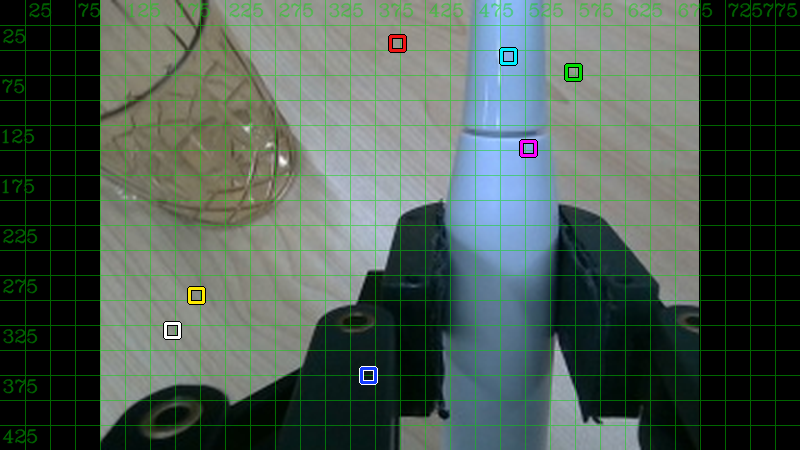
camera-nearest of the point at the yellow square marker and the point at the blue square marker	the point at the blue square marker
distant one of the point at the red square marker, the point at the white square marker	the point at the red square marker
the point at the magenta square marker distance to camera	85 mm
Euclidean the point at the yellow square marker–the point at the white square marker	18 mm
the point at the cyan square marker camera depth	82 mm
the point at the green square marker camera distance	250 mm
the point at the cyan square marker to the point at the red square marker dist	204 mm
